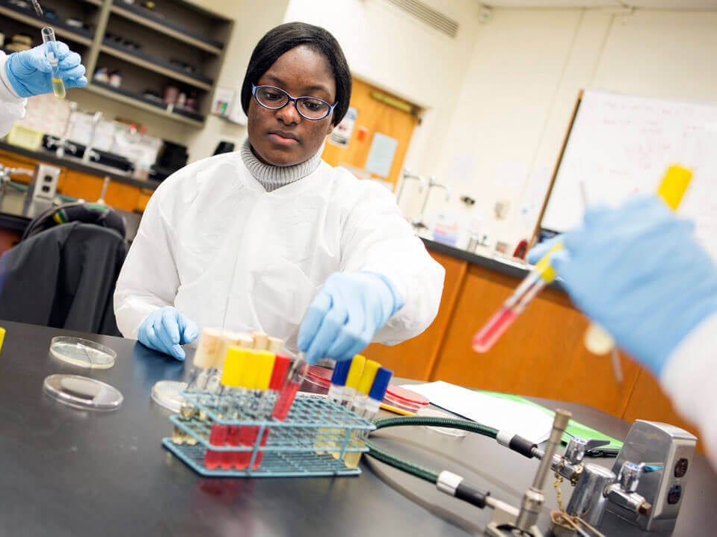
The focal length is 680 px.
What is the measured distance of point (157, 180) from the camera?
5270 mm

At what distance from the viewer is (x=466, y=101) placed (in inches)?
238

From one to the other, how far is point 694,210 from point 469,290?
186 cm

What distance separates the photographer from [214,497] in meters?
0.74

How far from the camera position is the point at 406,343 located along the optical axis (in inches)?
140

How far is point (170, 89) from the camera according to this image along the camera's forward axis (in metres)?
5.71

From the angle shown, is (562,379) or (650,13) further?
(650,13)

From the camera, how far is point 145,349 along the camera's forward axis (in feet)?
4.03

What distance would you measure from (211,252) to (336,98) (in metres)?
0.48

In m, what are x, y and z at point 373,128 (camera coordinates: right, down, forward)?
(0.13, -1.19, 5.75)

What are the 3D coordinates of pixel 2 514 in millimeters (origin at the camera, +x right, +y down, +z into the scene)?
(-311, 215, 591)

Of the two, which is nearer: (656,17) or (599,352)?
(599,352)

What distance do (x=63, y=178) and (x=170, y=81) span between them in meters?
1.70

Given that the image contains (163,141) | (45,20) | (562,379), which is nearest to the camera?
(562,379)

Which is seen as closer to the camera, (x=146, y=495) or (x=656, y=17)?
(x=146, y=495)

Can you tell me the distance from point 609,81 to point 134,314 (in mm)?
4547

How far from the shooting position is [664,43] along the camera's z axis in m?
4.84

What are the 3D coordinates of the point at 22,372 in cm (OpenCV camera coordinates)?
(-46, 14, 92)

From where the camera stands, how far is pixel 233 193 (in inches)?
66.0

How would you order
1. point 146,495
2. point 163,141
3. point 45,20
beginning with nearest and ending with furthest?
1. point 146,495
2. point 45,20
3. point 163,141

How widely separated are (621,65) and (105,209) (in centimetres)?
422

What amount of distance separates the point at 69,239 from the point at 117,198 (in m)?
3.05

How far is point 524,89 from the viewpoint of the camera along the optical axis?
5612mm
